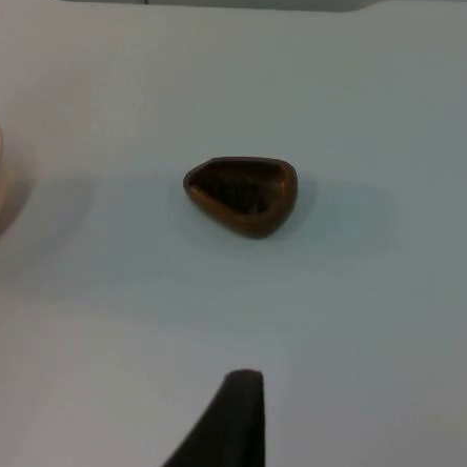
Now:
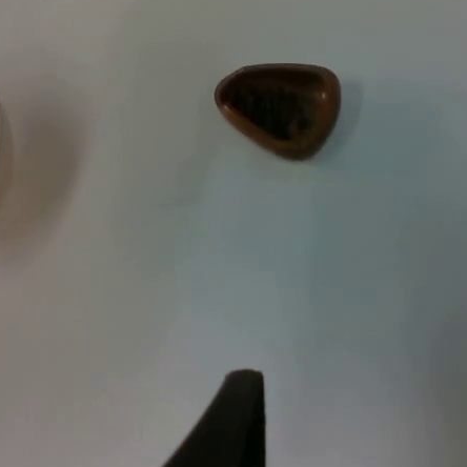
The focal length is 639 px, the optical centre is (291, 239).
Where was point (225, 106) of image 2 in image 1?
[193, 189]
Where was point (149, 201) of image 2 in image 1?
[113, 271]
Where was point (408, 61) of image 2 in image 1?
[357, 166]
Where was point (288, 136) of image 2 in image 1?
[249, 213]
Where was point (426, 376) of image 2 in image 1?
[378, 427]
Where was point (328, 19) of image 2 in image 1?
[288, 134]
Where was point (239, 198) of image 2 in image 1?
[200, 269]
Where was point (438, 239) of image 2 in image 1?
[386, 305]
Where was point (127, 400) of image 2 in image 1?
[70, 454]
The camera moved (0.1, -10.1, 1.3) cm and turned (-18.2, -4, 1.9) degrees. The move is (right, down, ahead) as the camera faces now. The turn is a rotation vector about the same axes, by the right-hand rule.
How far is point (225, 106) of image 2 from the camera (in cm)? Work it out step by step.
In image 1: (193, 189)
Lens distortion: small
Corrected for the turn = (193, 189) rotated by (18.2, 4, -1.9) degrees = (227, -24)
Disparity in y = -24 - 106 = -130 px
Pixels from centre = -24 - 239 = -263 px
Depth = (focal length · move down - pixels from centre · move ahead) / disparity = (639 · (-10.1) - (-263) · 1.3) / (-130) = (-6453.9 - (-341.9)) / (-130) = -6112 / (-130) = 47.0 cm
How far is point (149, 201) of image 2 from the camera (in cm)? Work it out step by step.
In image 1: (113, 271)
Lens distortion: small
Corrected for the turn = (113, 271) rotated by (18.2, 4, -1.9) degrees = (153, 70)
Disparity in y = 70 - 201 = -131 px
Pixels from centre = 70 - 239 = -169 px
Depth = (focal length · move down - pixels from centre · move ahead) / disparity = (639 · (-10.1) - (-169) · 1.3) / (-131) = (-6453.9 - (-219.7)) / (-131) = -6234.2 / (-131) = 47.6 cm
